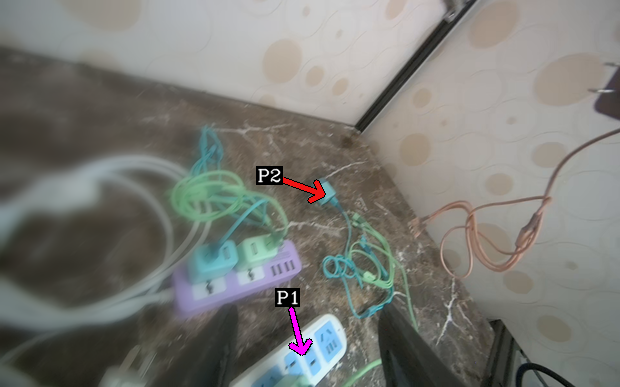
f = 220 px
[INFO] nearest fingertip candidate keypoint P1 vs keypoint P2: Keypoint P1
